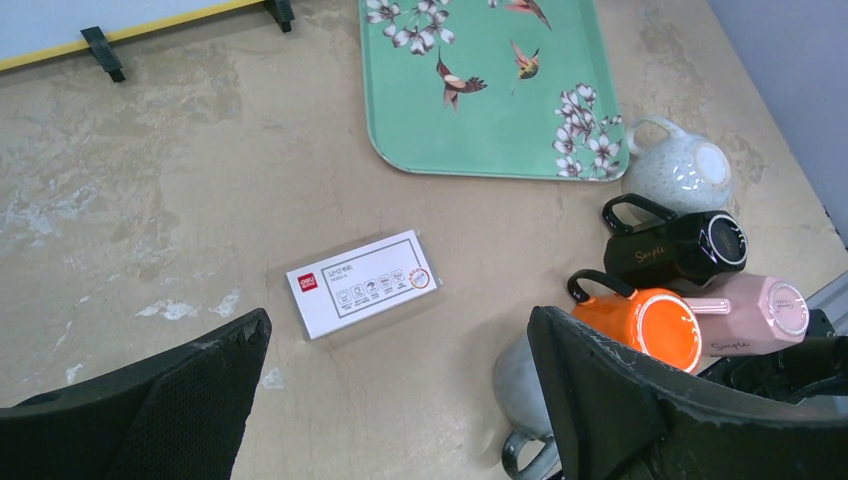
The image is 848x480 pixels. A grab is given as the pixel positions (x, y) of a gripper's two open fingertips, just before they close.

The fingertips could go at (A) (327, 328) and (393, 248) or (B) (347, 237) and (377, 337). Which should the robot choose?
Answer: B

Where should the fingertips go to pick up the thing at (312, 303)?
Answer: [[343, 246], [376, 329]]

